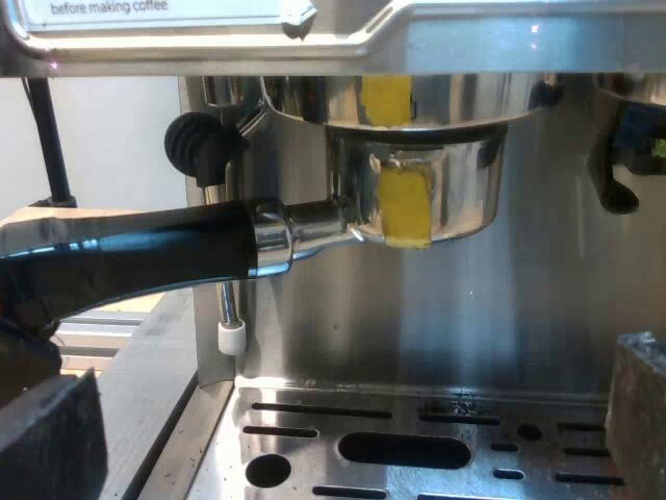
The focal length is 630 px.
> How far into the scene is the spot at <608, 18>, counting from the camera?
13.3 centimeters
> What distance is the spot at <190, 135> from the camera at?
26.2 centimeters
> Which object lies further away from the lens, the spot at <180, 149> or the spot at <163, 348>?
the spot at <163, 348>
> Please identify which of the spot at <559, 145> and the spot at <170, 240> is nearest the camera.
the spot at <170, 240>
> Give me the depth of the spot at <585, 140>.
25.6 centimeters
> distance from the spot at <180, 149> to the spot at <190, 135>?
0.7 centimeters
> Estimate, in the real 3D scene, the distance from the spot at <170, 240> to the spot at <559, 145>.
15.9 centimeters
